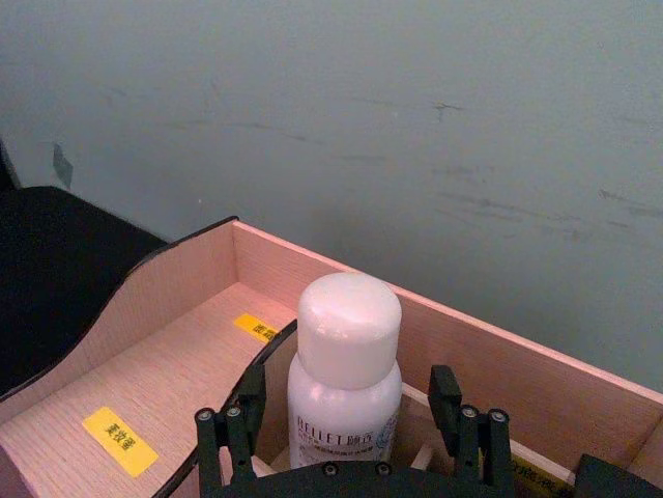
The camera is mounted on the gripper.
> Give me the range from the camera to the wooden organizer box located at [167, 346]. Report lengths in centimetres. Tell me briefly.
Depth: 26.5 centimeters.
